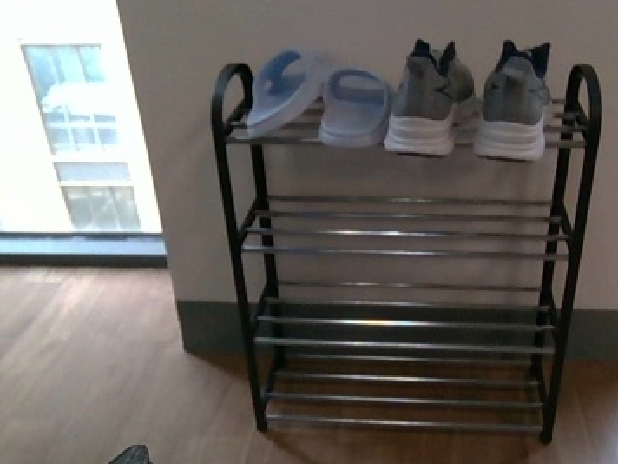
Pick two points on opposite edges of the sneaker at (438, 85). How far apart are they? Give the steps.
Actual size ≈ 14.3 cm
Opposite edges: (423, 153), (448, 44)
Apparent size = √((448 − 423)² + (153 − 44)²) = 112 px
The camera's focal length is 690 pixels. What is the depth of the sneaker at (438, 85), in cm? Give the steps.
Distance from the camera = focal length × actual size ÷ apparent size = 690 × 14.3 ÷ 112 = 88.1 cm
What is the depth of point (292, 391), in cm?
120.9
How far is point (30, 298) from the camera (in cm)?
150.5
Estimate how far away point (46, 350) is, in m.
1.342
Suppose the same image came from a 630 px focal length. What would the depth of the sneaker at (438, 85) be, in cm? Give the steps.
Distance from the camera = focal length × actual size ÷ apparent size = 630 × 14.3 ÷ 112 = 80.4 cm
